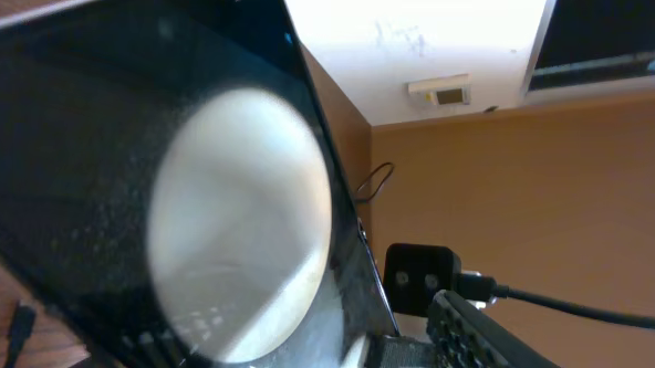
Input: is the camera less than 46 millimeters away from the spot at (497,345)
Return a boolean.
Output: false
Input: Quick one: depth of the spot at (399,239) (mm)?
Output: 897 millimeters
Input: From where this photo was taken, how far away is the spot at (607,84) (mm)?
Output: 799 millimeters
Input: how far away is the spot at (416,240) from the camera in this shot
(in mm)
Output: 876 millimeters
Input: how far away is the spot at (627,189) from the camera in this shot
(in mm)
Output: 724 millimeters
